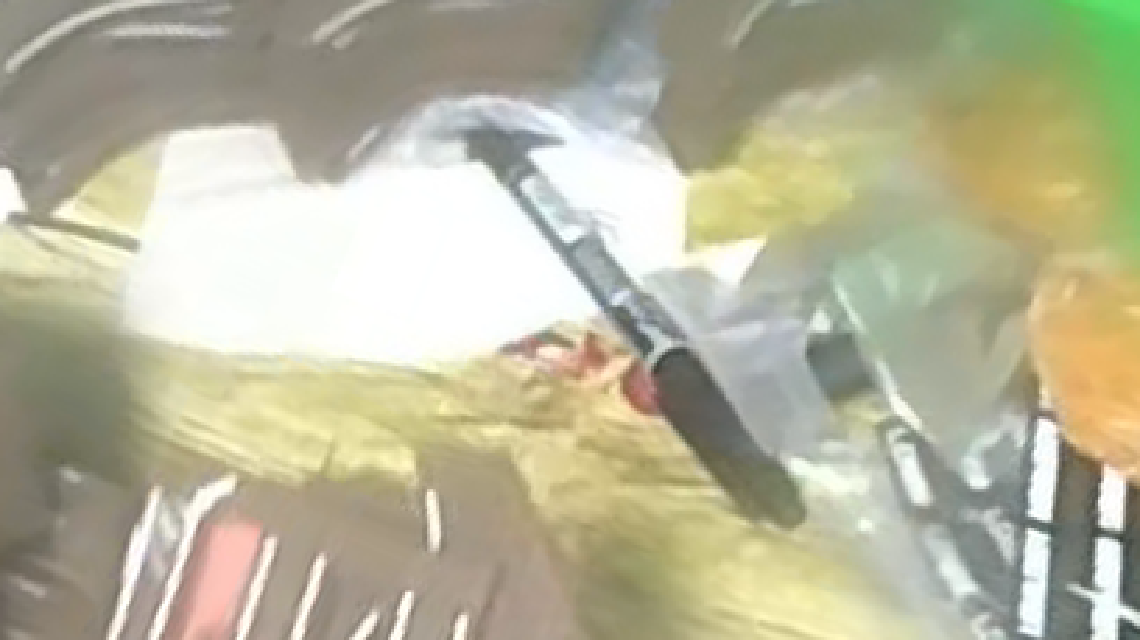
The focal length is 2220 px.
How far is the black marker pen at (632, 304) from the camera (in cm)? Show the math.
Edges: (487, 125), (787, 530)
True span parallel to the image plane ≈ 11.4 cm
Apparent span = √((787 - 487)² + (530 - 125)²) = 504 px
Depth = focal length · true span / apparent span = 2220 · 11.4 / 504 = 50.2 cm
